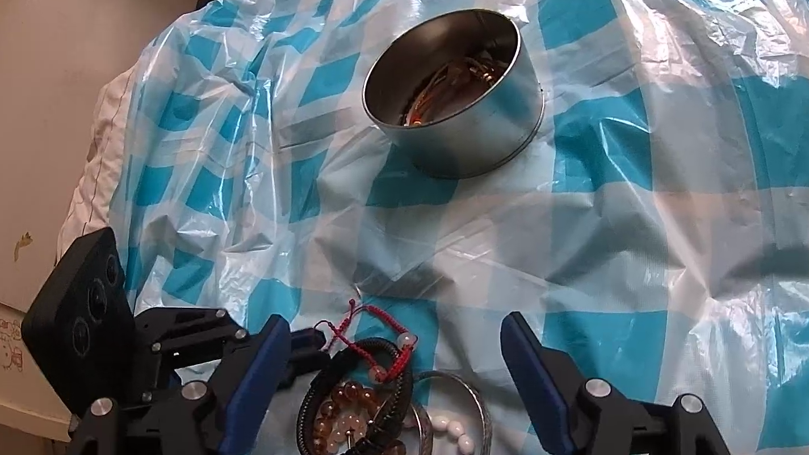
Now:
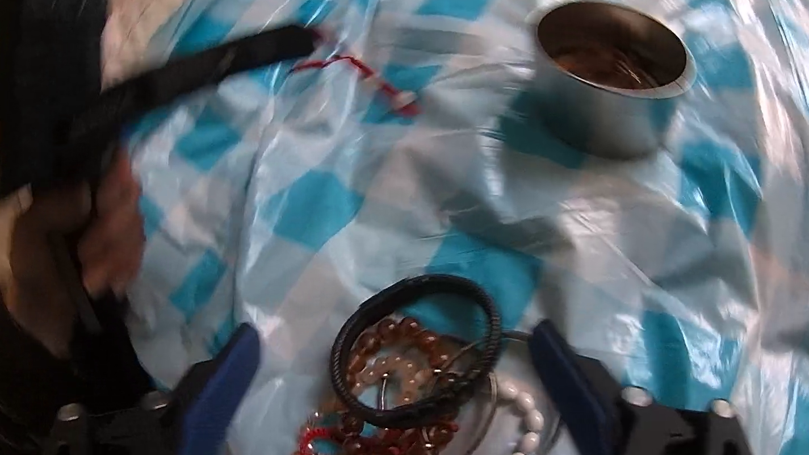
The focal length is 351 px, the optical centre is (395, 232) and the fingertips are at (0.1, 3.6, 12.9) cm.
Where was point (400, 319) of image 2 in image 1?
[344, 385]
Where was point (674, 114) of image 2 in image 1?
[535, 92]
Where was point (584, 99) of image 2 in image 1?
[428, 135]
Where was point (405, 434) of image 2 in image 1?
out of view
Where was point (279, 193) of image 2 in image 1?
[240, 307]
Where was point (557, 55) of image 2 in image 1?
[416, 93]
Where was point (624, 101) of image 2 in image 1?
[466, 115]
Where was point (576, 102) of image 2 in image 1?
[424, 140]
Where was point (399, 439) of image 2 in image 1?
out of view
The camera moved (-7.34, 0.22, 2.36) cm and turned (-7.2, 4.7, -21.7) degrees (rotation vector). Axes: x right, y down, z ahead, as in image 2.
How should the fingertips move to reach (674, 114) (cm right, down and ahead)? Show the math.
Same point in image 1: (535, 92)
Lens distortion: too large to triangulate
Depth by eye ≈ 13.2 cm
Right of the camera ≈ 14.6 cm
Down from the camera ≈ -6.2 cm
From the fingertips = (right, down, depth) - fingertips = (14.6, -6.2, 13.2) - (0.1, 3.6, 12.9) = (14.5, -9.8, 0.3) cm
Between the fingers? no
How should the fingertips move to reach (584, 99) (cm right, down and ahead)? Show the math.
Same point in image 1: (428, 135)
Lens distortion: too large to triangulate
Depth by eye ≈ 14.2 cm
Right of the camera ≈ 9.1 cm
Down from the camera ≈ -6.4 cm
From the fingertips = (right, down, depth) - fingertips = (9.1, -6.4, 14.2) - (0.1, 3.6, 12.9) = (9.0, -10.0, 1.3) cm
Between the fingers? no
